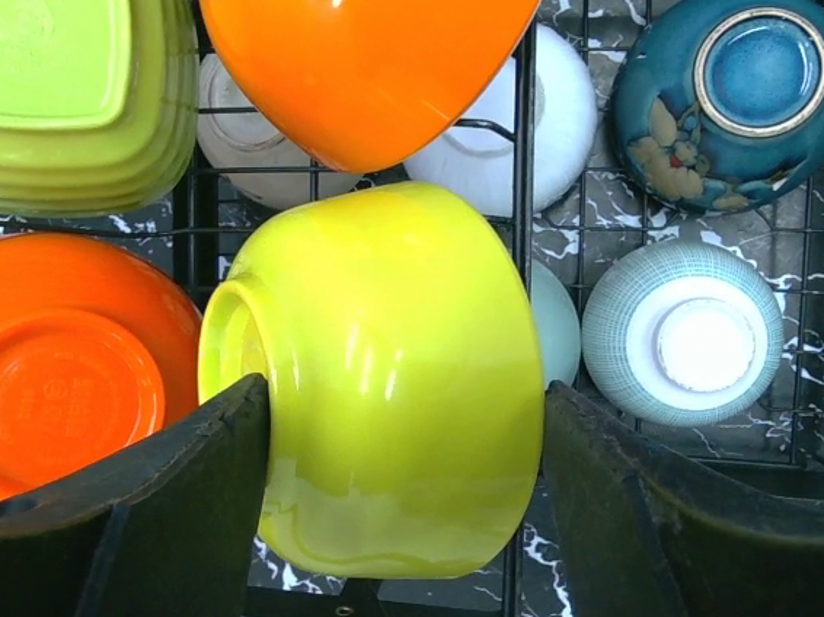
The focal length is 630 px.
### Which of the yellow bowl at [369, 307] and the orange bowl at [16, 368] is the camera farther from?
The orange bowl.

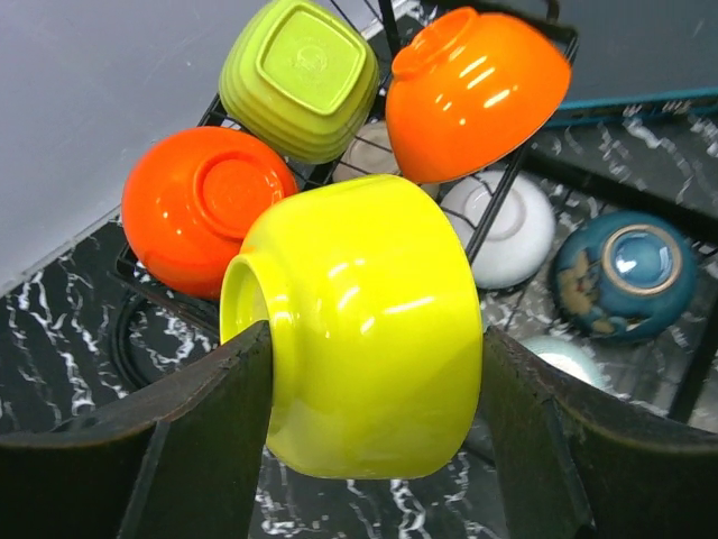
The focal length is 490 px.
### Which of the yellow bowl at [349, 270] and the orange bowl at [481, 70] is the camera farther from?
The orange bowl.

